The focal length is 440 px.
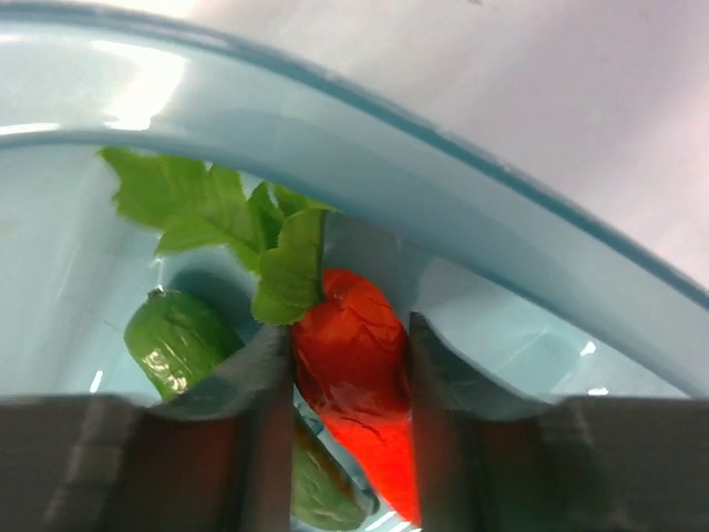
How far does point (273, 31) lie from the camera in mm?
111

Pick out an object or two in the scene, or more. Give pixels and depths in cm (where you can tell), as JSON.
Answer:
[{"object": "small red pepper", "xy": [357, 371], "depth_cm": 11.8}, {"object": "green leaf", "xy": [216, 205], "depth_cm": 11.4}, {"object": "green pepper", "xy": [177, 338], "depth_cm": 14.1}, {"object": "teal bowl", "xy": [443, 154]}]

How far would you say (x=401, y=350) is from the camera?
104 mm

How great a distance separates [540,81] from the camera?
0.115m

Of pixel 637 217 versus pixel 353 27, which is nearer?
pixel 353 27

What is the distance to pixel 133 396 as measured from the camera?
0.189 metres

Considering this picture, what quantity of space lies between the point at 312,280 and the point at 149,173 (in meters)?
0.051

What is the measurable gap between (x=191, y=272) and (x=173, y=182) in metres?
0.047

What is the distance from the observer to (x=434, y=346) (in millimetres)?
107

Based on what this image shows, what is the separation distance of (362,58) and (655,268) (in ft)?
0.392

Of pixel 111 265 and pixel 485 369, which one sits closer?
pixel 111 265

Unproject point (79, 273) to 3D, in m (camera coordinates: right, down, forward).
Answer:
(-0.102, 0.002, 0.157)

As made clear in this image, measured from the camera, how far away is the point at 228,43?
0.112m

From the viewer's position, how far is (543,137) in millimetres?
124

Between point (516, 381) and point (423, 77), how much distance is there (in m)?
0.125

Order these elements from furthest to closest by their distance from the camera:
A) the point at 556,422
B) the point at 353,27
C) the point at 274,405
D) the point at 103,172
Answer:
the point at 103,172 > the point at 353,27 > the point at 274,405 > the point at 556,422

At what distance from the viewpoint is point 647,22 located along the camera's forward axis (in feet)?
0.350

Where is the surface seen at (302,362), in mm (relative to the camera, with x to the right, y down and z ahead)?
(-13, 21, 97)
